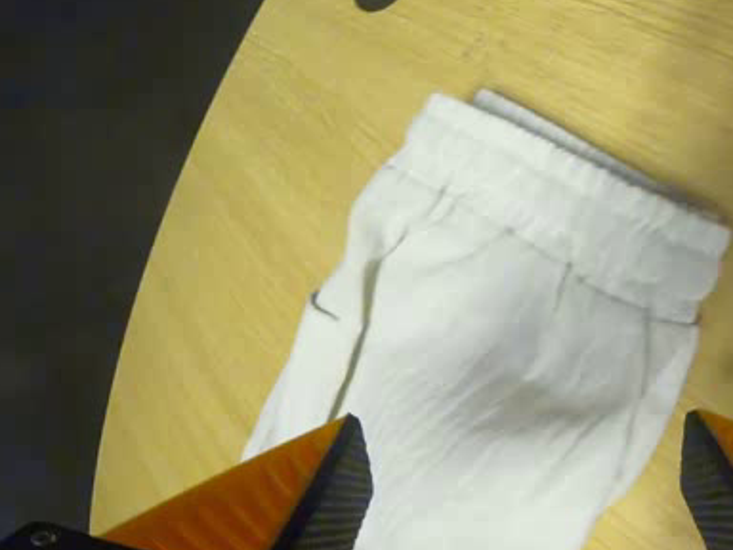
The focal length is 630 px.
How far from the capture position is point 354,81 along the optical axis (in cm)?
36.0

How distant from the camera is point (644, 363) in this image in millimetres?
202

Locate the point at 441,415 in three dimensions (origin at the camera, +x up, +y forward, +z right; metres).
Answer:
(-0.073, 0.272, 0.032)

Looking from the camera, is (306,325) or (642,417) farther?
(306,325)

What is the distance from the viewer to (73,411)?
627 mm

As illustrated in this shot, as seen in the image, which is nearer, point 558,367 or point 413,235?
point 558,367

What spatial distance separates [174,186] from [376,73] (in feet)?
0.876

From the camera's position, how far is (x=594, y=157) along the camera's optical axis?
23.0 centimetres

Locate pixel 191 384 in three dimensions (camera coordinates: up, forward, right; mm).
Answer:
(-104, 480, -144)

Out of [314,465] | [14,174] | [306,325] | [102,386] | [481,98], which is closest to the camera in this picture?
[314,465]

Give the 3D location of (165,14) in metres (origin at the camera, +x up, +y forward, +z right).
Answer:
(0.217, 0.421, -0.168)

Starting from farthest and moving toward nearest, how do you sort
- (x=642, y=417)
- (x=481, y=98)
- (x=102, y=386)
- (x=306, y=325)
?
(x=102, y=386), (x=306, y=325), (x=481, y=98), (x=642, y=417)

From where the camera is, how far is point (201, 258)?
47.8 cm

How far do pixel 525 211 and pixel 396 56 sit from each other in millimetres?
153

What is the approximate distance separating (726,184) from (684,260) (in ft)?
0.125

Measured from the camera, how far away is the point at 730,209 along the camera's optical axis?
0.194 m

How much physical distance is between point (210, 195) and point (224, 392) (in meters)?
0.172

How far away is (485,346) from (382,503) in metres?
0.117

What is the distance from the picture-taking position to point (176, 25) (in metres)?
0.433

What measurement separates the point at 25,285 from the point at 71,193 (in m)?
0.112

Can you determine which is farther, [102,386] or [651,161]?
[102,386]

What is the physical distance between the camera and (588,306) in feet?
0.722

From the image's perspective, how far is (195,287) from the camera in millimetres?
482
